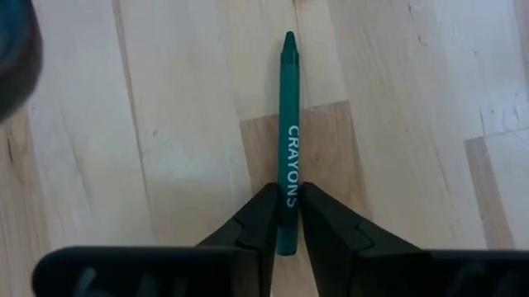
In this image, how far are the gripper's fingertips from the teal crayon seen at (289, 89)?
About 4.7 centimeters
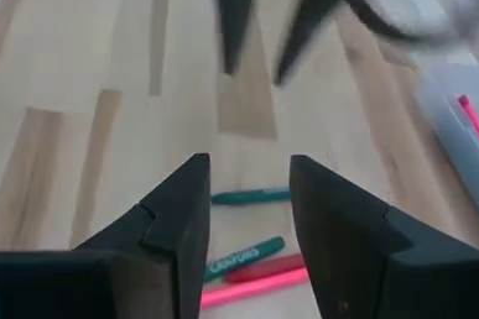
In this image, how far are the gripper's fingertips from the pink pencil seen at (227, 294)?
About 13.7 centimeters
